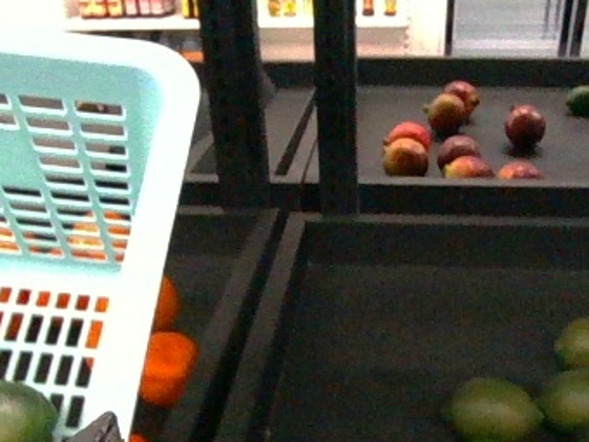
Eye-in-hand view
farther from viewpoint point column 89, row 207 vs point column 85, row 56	Point column 89, row 207.
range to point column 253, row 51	0.852 m.
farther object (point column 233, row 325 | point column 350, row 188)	Point column 350, row 188.
